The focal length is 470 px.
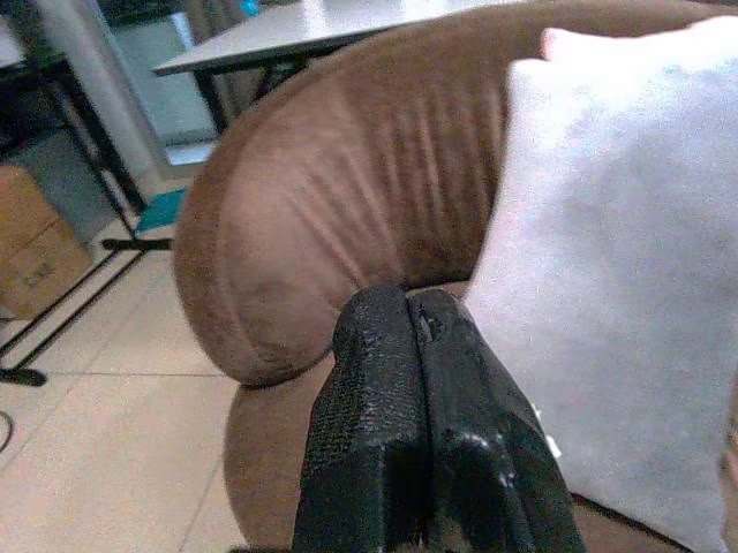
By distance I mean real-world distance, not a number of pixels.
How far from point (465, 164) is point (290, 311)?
319mm

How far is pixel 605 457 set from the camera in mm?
386

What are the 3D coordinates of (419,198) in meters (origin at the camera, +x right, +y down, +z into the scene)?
(0.062, -0.111, 0.687)

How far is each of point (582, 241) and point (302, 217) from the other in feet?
1.193

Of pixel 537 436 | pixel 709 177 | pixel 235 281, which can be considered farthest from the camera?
pixel 235 281

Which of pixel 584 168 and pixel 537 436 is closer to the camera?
pixel 537 436

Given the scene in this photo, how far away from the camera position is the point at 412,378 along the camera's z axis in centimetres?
6.6

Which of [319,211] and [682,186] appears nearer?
[682,186]

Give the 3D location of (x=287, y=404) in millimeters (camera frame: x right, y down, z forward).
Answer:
(-117, 171, 617)

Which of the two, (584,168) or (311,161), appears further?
(311,161)

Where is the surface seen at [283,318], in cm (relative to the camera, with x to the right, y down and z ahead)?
(-12.1, 5.7, 61.1)

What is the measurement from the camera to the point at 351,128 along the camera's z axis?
0.661m

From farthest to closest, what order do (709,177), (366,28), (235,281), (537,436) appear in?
1. (366,28)
2. (235,281)
3. (709,177)
4. (537,436)

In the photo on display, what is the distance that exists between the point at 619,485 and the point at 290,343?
15.90 inches

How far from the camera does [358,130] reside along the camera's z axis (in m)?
0.663

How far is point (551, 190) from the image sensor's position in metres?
0.415

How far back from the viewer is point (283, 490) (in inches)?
20.86

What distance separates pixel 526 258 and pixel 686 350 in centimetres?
14.3

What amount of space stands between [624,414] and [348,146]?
0.471 meters

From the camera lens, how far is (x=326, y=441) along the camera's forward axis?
61 mm

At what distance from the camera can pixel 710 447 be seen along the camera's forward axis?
37.7cm

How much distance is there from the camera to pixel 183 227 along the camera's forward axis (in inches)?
22.92

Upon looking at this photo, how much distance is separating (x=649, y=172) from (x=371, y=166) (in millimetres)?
381
